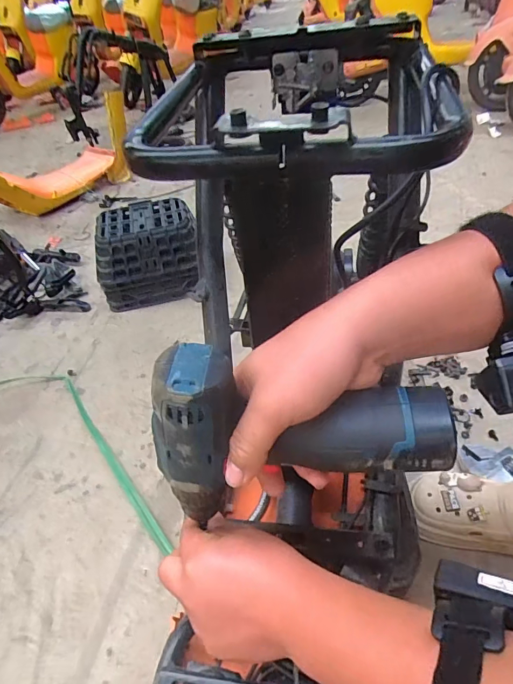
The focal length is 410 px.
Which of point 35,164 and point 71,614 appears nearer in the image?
point 71,614

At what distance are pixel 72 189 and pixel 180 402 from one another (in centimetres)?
188.6

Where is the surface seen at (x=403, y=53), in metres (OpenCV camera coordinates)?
(0.139, -0.273, 0.390)

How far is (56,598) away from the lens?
0.652 meters

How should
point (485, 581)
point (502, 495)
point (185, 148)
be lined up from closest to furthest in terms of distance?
1. point (185, 148)
2. point (485, 581)
3. point (502, 495)

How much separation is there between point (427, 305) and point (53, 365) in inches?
40.20

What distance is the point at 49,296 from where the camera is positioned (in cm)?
125.5

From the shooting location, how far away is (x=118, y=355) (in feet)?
3.459

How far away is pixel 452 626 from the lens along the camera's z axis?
0.226m

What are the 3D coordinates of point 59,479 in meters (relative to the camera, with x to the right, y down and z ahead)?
(-0.386, 0.269, 0.809)

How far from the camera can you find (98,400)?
95.2cm

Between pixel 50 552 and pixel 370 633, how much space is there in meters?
0.649

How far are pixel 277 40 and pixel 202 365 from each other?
0.326 metres

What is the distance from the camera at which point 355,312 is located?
0.790ft

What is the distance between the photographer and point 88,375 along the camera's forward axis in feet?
3.315

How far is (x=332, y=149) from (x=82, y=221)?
1704mm

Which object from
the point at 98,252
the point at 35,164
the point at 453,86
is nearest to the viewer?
the point at 453,86

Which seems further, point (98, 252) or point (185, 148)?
point (98, 252)

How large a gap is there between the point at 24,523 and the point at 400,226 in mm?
790

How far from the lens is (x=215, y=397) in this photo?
23.7 cm

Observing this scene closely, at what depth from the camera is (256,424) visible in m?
0.242

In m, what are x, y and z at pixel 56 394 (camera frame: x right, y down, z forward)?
(-0.476, 0.125, 0.981)

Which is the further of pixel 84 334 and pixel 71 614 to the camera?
pixel 84 334
